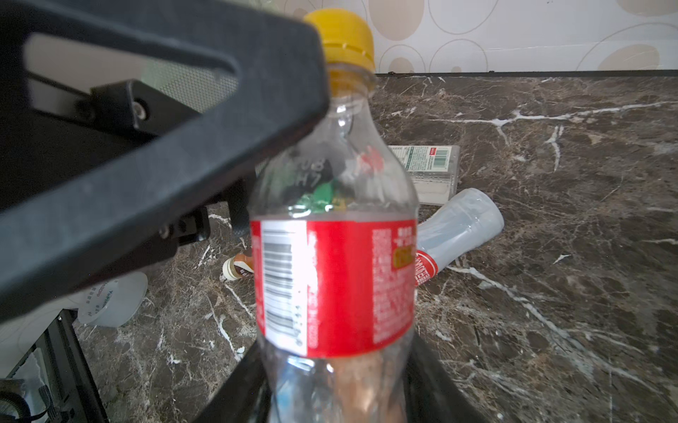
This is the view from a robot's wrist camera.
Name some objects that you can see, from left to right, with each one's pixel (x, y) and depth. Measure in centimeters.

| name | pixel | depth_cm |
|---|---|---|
| small brown bottle | [239, 266] | 34.4 |
| white plastic cup | [470, 219] | 24.3 |

